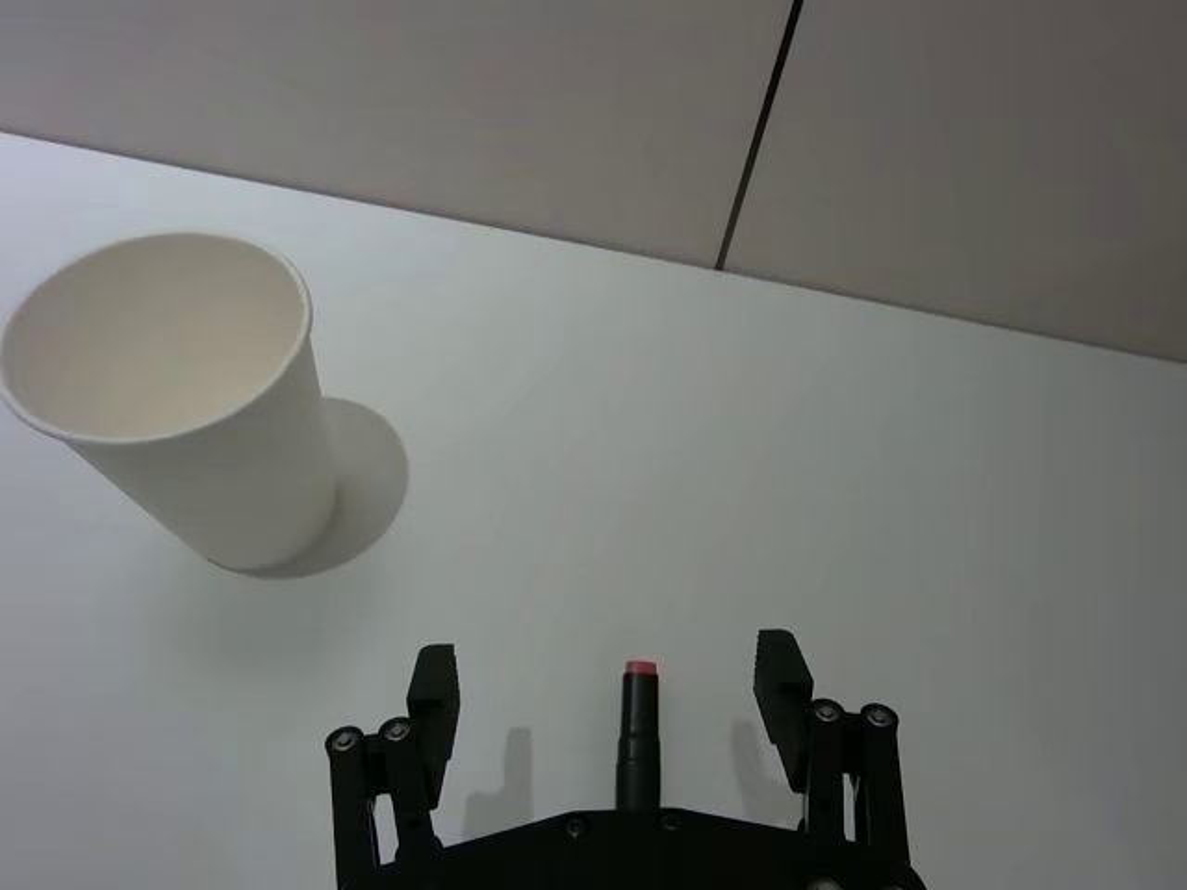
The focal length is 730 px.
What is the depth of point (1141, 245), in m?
0.344
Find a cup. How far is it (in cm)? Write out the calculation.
Location: (158, 356)
Edge pixels: (61, 271), (334, 476)
Size in pixels = sqrt((334 - 61)**2 + (476 - 271)**2) = 341 px
Real size ~ 11.4 cm
Depth = focal length * real size / size in pixels = 730 * 11.4 / 341 = 24.4 cm
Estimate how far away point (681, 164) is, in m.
0.360
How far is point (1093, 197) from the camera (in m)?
0.330
